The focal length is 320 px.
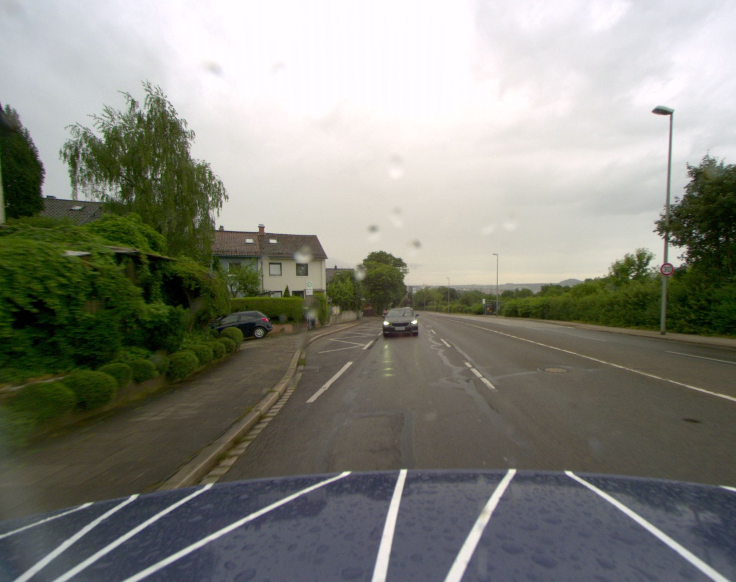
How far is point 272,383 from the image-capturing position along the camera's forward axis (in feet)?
23.8

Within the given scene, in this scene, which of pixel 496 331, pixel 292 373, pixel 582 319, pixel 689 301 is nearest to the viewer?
pixel 292 373

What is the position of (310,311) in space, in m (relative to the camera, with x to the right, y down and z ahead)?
(-3.64, 1.38, 21.79)

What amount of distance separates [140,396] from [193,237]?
71.0ft

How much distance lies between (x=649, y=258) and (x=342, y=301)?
26024mm

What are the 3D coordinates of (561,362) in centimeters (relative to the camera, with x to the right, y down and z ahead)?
(532, 196, 816)

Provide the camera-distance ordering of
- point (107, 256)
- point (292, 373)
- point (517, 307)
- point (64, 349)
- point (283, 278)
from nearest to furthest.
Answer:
point (64, 349), point (107, 256), point (292, 373), point (283, 278), point (517, 307)

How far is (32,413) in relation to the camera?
156 inches

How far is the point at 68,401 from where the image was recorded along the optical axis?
4478 millimetres

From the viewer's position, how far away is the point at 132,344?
21.9 feet

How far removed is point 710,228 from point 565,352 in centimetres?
961

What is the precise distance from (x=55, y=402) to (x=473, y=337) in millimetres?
14939

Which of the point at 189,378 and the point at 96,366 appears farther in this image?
the point at 189,378

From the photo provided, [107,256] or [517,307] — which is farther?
[517,307]

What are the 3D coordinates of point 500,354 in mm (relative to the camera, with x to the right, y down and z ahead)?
(4335, 2069, 9886)

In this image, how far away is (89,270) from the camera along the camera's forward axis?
5547 millimetres

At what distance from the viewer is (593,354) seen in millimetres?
9302

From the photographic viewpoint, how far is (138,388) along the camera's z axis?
18.6ft

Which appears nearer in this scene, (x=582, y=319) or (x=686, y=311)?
(x=686, y=311)

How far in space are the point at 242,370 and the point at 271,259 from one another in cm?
2488

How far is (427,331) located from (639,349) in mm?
12066

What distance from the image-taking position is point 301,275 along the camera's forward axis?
1319 inches

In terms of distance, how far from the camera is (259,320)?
16.4 metres
